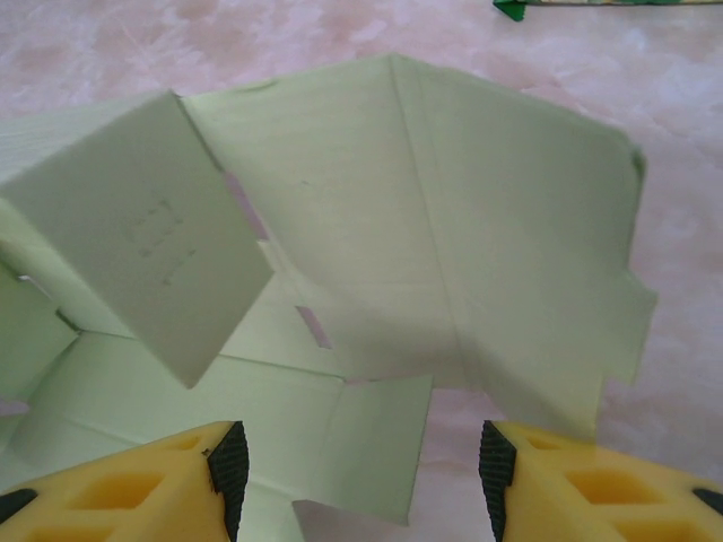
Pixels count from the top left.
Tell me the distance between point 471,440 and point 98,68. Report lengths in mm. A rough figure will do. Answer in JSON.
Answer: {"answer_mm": 378}
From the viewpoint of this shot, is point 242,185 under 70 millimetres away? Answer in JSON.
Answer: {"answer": false}
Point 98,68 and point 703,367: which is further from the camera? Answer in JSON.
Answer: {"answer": "point 98,68"}
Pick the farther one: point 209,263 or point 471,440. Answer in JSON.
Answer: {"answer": "point 471,440"}
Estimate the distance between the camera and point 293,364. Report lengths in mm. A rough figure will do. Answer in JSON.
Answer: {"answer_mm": 173}
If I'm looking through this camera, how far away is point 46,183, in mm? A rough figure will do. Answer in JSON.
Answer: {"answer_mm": 66}
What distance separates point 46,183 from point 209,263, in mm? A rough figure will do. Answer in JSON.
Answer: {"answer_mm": 36}
